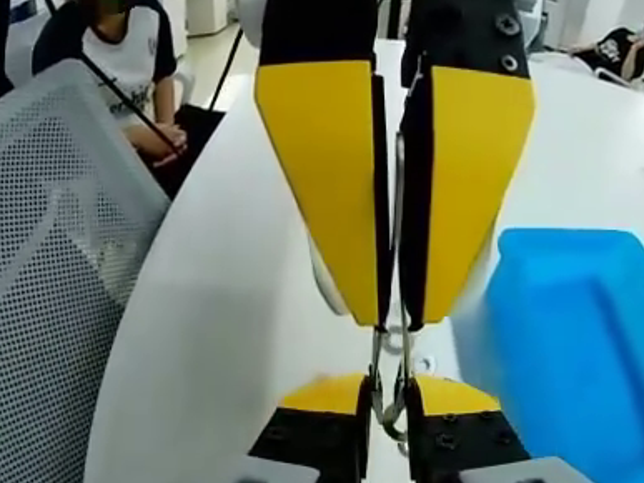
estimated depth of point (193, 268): 9.6 in
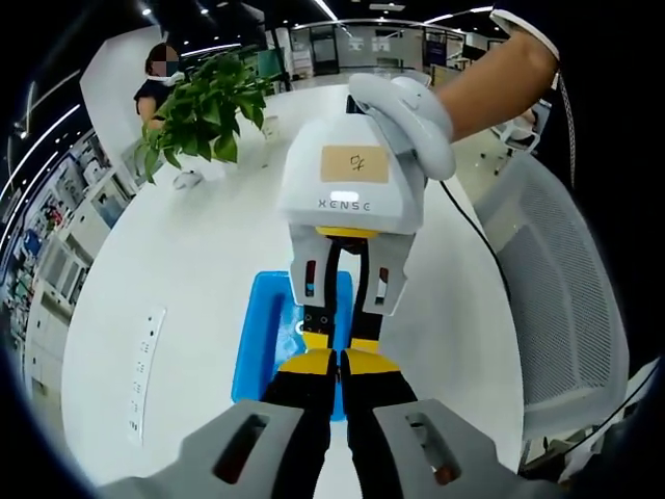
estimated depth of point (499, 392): 7.0 in
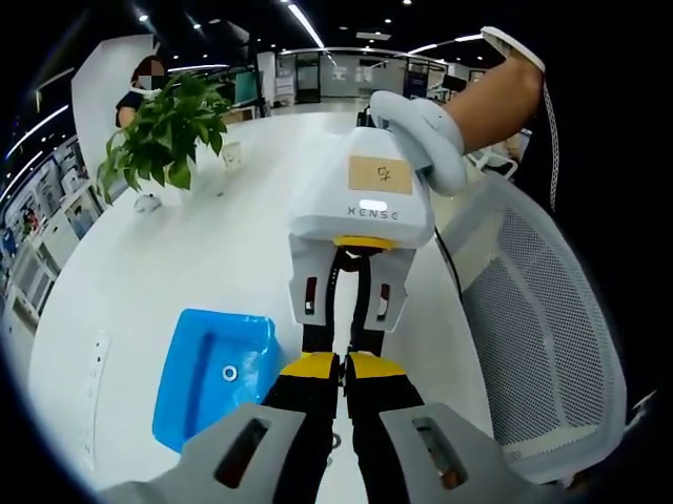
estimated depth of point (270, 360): 7.9 in
